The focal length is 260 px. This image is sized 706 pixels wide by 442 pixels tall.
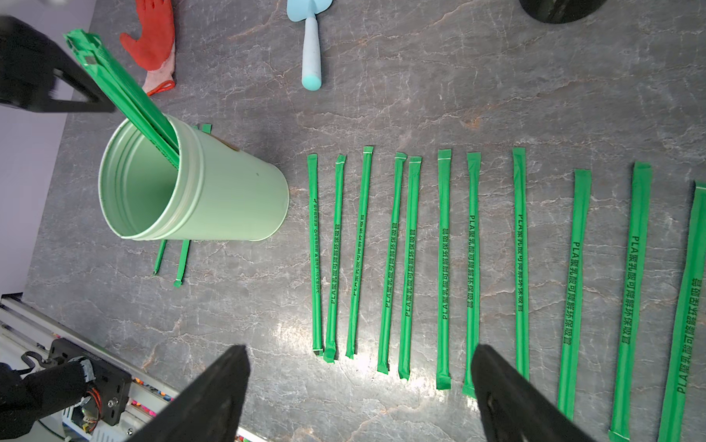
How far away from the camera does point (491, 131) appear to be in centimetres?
28.3

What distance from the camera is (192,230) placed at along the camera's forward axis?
0.257 meters

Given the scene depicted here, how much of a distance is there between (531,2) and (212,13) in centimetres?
47.3

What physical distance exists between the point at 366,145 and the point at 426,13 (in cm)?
16.9

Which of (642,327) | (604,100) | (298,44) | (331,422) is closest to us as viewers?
(642,327)

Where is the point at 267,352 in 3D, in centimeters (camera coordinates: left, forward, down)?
(11.1, 34.8, 15.9)

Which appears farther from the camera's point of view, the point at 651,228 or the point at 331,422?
the point at 331,422

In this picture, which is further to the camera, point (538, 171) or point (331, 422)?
point (331, 422)

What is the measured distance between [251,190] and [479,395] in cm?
27.6

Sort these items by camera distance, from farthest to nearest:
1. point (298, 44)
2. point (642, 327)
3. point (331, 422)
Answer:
point (298, 44) > point (331, 422) > point (642, 327)

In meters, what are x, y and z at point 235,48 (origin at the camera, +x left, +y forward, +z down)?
(0.188, 0.414, -0.258)

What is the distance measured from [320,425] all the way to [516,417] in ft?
1.044

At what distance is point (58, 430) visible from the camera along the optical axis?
426 mm

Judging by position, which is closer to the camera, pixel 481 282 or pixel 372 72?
pixel 481 282

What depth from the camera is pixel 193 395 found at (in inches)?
2.94

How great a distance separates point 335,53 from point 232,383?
1.230 ft

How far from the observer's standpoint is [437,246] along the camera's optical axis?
11.48 inches

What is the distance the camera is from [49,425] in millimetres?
425

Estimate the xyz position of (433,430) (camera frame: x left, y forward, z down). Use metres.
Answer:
(-0.084, 0.278, 0.203)

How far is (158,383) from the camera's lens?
1.323 feet

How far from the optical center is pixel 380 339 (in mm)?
301

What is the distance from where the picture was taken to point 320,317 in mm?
326

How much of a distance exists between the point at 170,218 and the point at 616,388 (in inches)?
16.32
